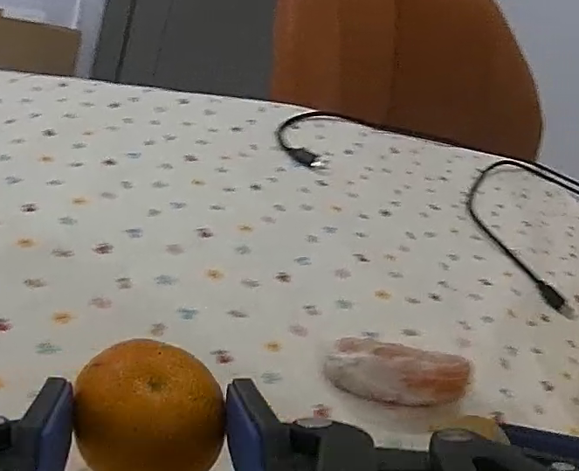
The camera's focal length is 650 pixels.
please estimate depth for the point at [256, 165]
Give it in m. Reply in plain English.
The point at [256, 165] is at a depth of 0.428 metres.
In this picture, how far from the camera is the point at [107, 239] in m? Reply in plain English.
The point at [107, 239] sits 0.301 metres from the camera.
From the camera, how far is the point at [564, 58] in m? Reply in plain English.
The point at [564, 58] lies at roughly 1.305 metres from the camera.
Is the point at [126, 76] out past 3.2 metres from the camera?
No.
